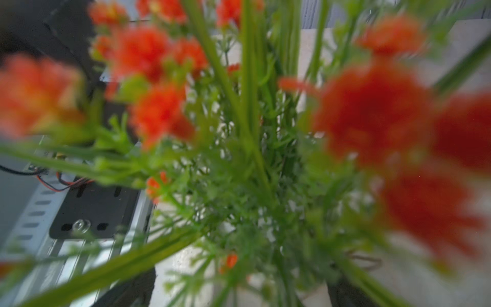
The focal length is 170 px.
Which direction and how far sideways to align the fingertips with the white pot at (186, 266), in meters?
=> 0.049 m to the left
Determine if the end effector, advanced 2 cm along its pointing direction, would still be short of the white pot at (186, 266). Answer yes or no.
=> Yes
